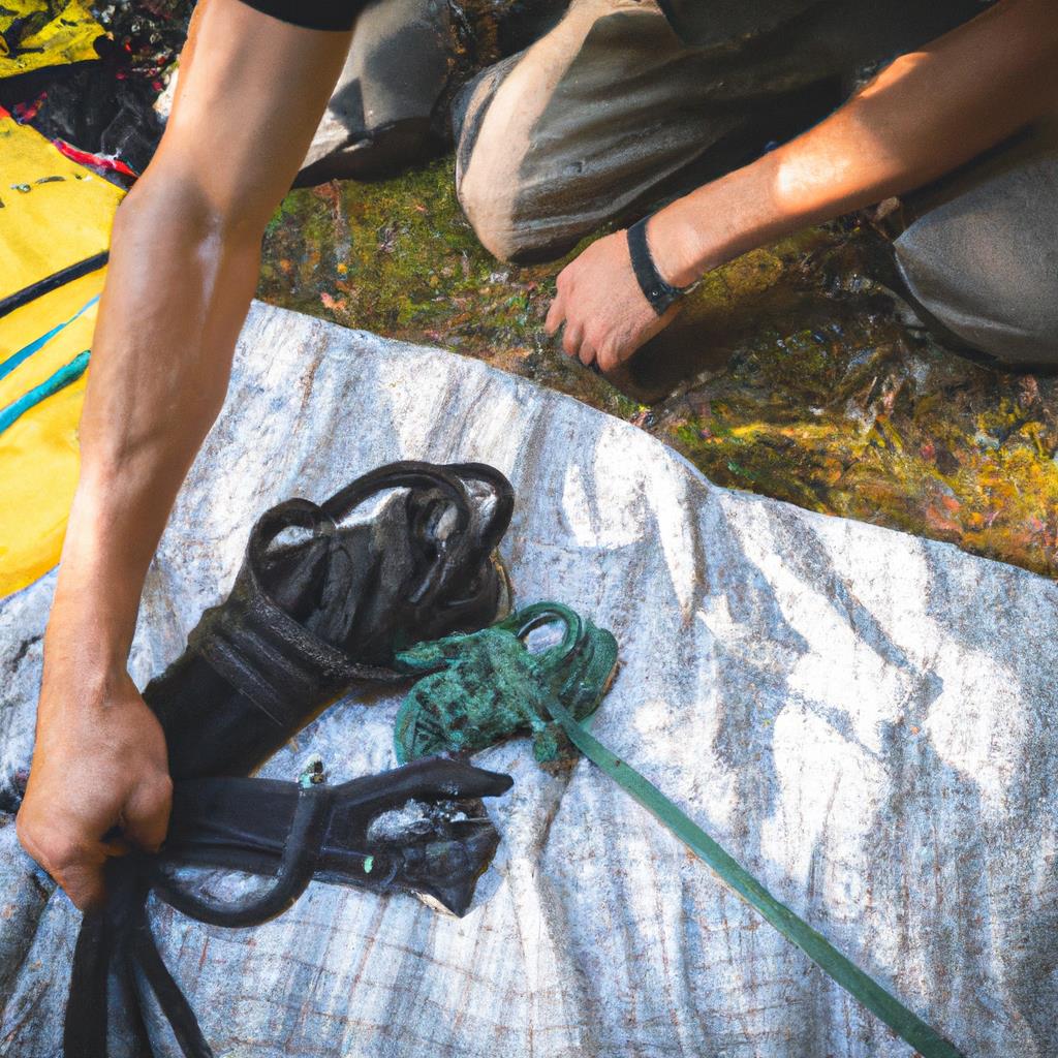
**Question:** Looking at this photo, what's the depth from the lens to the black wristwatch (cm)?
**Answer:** 90.1 cm

